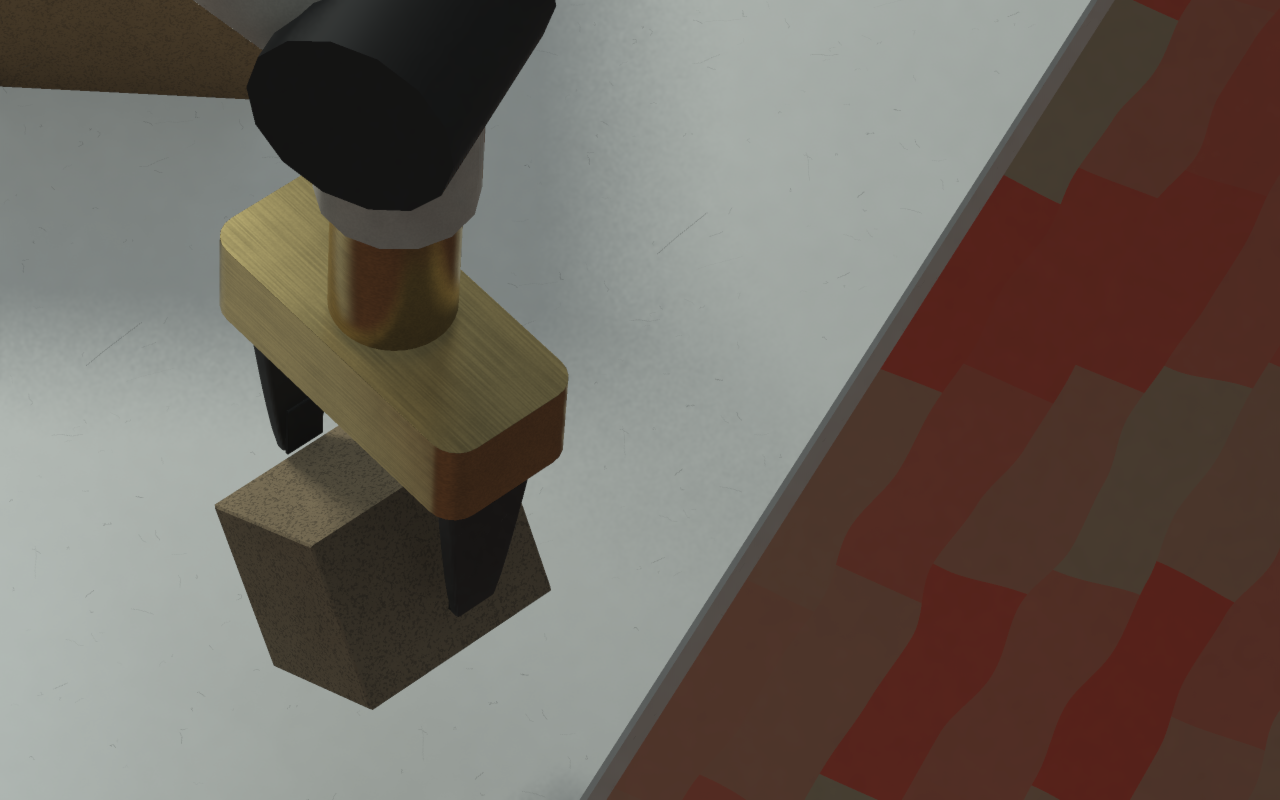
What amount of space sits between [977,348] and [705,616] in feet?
4.111

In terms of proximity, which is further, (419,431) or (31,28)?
(31,28)

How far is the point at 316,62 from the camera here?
181.8 centimetres

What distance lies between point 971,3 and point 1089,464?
100.1 cm

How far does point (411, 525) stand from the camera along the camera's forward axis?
203.4 cm

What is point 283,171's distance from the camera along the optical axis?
2323mm

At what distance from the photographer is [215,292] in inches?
89.73

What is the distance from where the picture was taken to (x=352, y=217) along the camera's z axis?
188.8cm

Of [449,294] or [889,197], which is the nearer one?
[449,294]

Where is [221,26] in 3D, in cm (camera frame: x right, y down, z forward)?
(-17.1, -15.3, 231.2)

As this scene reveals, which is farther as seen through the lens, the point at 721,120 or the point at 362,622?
the point at 721,120

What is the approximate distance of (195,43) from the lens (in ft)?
7.610

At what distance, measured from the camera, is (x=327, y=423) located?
2242 mm

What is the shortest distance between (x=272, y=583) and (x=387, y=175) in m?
0.255

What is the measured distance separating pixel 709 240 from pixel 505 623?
21.7 cm

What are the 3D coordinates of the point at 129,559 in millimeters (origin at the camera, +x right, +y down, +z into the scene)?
(-198, 62, 2191)

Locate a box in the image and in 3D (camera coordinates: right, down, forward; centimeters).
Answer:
[358, 573], at (-10.1, 6.2, 202.4)

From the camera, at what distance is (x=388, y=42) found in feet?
5.935
